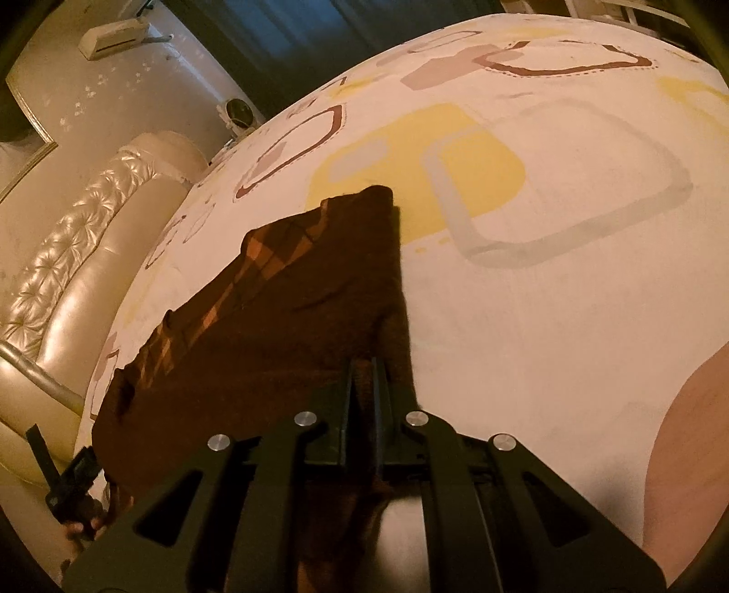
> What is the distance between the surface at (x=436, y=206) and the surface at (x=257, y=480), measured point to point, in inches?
6
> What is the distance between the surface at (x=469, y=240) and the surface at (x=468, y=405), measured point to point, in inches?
3
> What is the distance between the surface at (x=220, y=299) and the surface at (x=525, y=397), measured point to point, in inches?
9
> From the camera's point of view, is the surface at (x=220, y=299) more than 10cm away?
Yes
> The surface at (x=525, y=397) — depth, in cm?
8
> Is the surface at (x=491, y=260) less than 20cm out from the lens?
Yes
